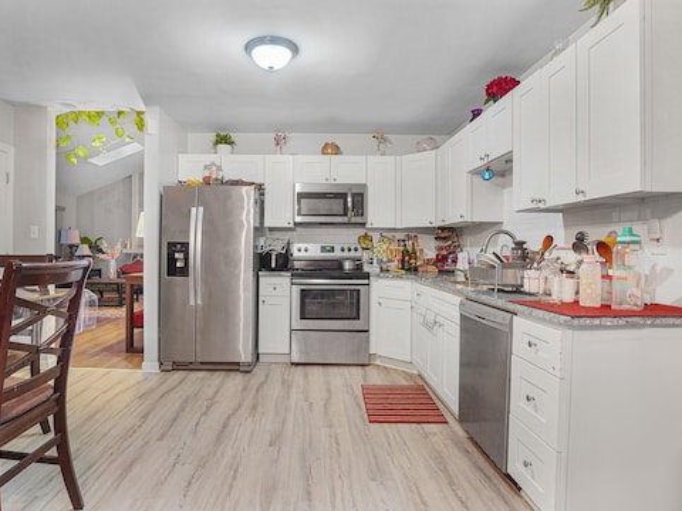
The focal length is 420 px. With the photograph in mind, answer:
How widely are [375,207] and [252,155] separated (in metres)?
1.37

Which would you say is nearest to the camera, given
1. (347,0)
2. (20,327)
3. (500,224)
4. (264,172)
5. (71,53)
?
(20,327)

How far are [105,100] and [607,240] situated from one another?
3974 mm

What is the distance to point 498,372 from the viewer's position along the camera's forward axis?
6.92 feet

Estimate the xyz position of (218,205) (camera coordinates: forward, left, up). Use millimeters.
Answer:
(3725, 1108, 452)

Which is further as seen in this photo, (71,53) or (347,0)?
(71,53)

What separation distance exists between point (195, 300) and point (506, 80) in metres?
3.00

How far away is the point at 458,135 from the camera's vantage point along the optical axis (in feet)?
11.9

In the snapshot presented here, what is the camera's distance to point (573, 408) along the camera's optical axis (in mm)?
1651

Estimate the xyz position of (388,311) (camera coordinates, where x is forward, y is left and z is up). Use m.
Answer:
(3.92, -0.43, -0.52)

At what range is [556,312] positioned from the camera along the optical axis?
170cm

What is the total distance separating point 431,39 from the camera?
2639mm

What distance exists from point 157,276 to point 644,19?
12.1 ft

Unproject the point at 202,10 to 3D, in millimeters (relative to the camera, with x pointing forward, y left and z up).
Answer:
(2289, 769, 1355)

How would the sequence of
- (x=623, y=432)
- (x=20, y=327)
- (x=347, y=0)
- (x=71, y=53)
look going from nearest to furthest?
(x=20, y=327)
(x=623, y=432)
(x=347, y=0)
(x=71, y=53)

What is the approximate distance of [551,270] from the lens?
224 centimetres

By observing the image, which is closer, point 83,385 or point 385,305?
point 83,385

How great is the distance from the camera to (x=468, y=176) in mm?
3481

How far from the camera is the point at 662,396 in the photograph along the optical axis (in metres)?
1.69

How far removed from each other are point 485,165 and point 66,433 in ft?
9.81

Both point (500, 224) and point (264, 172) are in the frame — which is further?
point (264, 172)

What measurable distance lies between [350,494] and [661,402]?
4.32 ft

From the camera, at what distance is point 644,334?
168 cm
